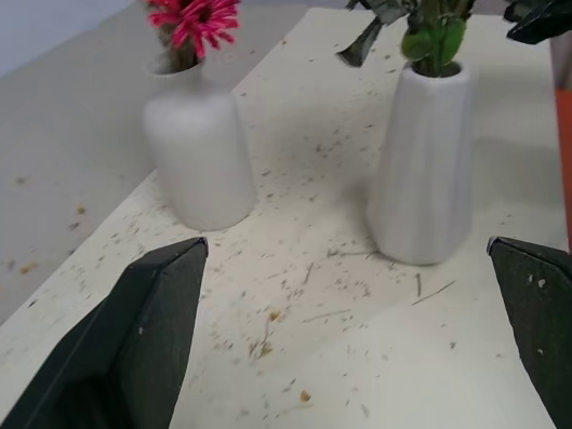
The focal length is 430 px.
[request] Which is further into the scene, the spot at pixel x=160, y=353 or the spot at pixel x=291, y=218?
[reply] The spot at pixel x=291, y=218.
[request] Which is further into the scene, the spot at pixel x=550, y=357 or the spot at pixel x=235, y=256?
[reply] The spot at pixel x=235, y=256.
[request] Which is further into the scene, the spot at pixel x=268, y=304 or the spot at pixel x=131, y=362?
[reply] The spot at pixel x=268, y=304.
